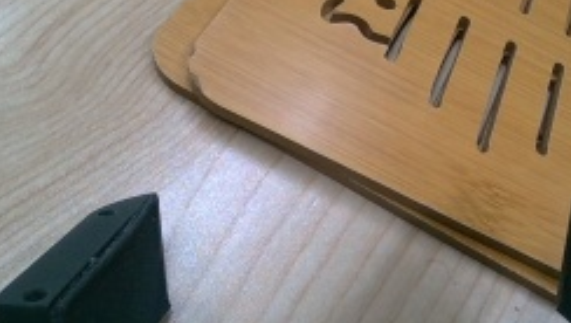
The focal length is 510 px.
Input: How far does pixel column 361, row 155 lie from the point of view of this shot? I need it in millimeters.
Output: approximately 117 millimeters
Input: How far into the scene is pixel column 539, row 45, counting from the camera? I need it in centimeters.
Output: approximately 14.4 centimeters
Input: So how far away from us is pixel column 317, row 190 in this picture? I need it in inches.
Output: approximately 4.7 inches
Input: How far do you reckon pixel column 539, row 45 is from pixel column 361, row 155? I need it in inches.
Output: approximately 2.7 inches
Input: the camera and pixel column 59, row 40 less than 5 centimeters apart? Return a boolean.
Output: false
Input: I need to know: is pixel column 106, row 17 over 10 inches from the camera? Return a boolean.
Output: false
